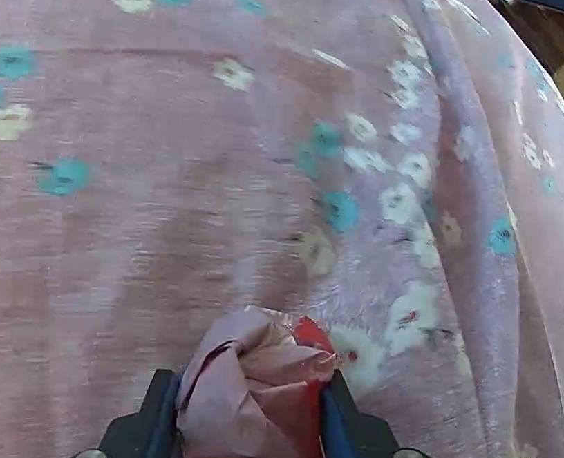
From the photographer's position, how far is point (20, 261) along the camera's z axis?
0.125m

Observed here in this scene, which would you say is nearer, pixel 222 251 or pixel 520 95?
pixel 222 251

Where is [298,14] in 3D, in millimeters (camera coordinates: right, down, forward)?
(15, -154, 277)

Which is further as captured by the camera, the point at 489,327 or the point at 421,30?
the point at 421,30

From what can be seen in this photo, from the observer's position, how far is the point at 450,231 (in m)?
0.222

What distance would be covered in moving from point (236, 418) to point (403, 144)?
195mm

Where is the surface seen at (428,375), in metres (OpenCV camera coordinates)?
(0.064, 0.061, 0.168)

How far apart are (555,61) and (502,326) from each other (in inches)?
111.41

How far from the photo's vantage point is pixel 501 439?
0.163m

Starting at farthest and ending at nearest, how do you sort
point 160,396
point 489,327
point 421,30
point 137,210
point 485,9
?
1. point 485,9
2. point 421,30
3. point 489,327
4. point 137,210
5. point 160,396

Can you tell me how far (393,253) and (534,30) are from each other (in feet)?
10.037

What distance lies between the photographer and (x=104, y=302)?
0.132 meters

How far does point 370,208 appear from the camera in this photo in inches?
8.03

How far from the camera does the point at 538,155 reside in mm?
341

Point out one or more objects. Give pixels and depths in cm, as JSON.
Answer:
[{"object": "crumpled pink-and-red wrapper", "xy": [255, 413], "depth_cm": 9.5}, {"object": "pink floral cloth", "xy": [79, 241], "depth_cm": 13.8}]

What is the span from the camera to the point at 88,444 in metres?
0.108

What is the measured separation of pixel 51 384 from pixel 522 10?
3319 millimetres

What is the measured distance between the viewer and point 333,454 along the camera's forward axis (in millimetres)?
91
